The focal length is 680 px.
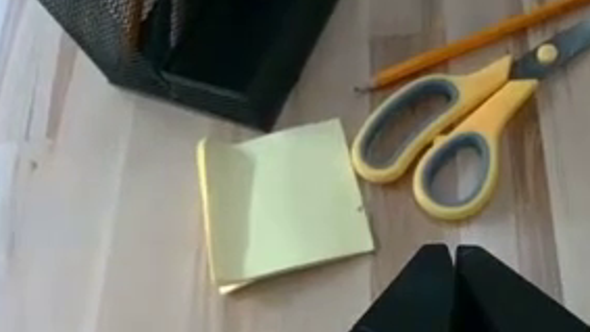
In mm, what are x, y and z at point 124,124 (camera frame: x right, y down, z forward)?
(-93, -23, 396)

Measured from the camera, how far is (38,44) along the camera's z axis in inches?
17.31

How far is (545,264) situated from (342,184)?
0.347 ft

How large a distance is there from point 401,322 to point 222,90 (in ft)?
0.917

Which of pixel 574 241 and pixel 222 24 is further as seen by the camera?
pixel 222 24

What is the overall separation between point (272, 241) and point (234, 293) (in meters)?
0.031

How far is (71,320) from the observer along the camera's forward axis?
0.349m

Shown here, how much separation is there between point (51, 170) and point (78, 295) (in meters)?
0.077

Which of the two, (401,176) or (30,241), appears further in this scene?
(30,241)

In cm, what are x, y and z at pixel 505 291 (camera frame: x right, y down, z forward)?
(2.7, 1.6, 8.3)

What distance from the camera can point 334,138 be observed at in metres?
0.352

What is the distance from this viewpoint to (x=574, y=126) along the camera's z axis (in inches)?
12.79

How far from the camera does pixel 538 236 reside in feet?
1.000

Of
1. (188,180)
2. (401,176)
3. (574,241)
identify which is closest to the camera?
(574,241)

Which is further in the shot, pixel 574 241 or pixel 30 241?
pixel 30 241

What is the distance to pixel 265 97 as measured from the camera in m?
0.355

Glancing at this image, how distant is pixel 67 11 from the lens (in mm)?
341

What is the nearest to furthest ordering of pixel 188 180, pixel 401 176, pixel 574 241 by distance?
pixel 574 241, pixel 401 176, pixel 188 180

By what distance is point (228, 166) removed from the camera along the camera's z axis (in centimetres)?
35.4

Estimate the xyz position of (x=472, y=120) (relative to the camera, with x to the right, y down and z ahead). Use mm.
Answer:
(89, -23, 331)

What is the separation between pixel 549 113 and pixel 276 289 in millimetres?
162

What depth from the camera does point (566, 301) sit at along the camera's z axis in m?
0.288

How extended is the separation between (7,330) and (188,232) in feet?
0.323
